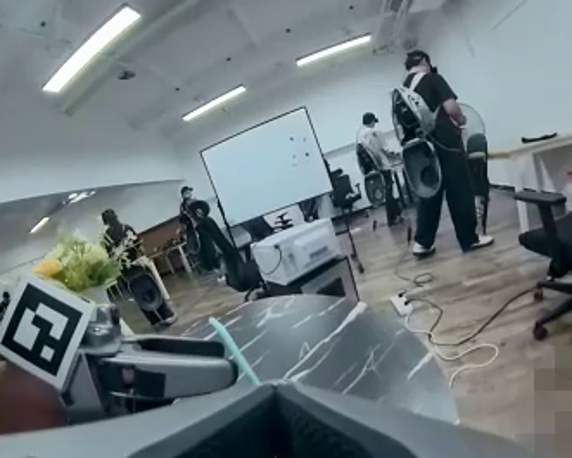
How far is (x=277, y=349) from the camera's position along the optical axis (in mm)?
453

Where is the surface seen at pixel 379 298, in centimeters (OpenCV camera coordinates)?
(73.3, 53.0, 193.0)

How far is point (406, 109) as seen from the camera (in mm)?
1954

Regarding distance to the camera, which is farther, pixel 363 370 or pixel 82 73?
pixel 82 73

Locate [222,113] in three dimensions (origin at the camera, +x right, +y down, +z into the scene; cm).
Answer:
(-128.1, -238.6, 506.4)

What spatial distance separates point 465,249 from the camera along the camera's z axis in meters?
2.160

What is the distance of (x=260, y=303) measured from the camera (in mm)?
698

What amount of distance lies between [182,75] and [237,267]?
12.281ft

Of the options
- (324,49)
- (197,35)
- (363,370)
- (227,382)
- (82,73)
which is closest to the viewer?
(227,382)

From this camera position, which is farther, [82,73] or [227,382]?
[82,73]

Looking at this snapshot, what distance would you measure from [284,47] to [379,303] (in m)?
4.397

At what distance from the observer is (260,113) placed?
501.6cm

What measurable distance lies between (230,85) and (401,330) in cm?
518.7

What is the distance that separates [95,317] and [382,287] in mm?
2169

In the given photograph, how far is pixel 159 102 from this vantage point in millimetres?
4493

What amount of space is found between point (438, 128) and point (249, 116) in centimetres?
395.0

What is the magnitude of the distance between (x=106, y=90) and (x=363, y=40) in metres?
4.113

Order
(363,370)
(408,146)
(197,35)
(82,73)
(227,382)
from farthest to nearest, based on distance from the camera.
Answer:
(197,35) > (82,73) > (408,146) > (363,370) > (227,382)

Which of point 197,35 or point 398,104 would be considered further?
point 197,35

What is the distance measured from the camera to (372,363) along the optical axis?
334 millimetres

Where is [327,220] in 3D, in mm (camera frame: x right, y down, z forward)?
(256, -55, 1602)

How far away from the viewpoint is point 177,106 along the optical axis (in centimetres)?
453.4

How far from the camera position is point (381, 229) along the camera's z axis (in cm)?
389.1
